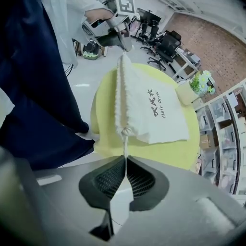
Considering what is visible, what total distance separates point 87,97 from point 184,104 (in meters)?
0.983

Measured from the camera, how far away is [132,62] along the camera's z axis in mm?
1384

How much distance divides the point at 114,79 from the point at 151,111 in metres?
0.150

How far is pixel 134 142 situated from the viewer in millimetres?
166

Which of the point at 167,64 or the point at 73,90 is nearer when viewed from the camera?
the point at 73,90

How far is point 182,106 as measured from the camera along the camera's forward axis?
27.1 cm

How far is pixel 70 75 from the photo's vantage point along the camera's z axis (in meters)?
0.868

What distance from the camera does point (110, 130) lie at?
0.522 ft

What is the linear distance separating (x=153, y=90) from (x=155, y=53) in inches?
129.07

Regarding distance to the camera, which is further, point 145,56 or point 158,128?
point 145,56

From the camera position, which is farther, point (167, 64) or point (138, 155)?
point (167, 64)

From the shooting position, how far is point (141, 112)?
181 millimetres

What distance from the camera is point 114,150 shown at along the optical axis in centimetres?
14.9

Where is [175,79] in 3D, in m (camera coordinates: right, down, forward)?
(1.649, -1.358, 1.716)

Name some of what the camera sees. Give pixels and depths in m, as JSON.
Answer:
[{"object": "bag", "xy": [157, 108], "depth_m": 0.208}]

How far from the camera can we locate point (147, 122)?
180mm

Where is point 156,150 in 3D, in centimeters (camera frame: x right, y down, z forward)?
(8.9, 7.3, 17.6)

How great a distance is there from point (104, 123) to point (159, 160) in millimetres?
169
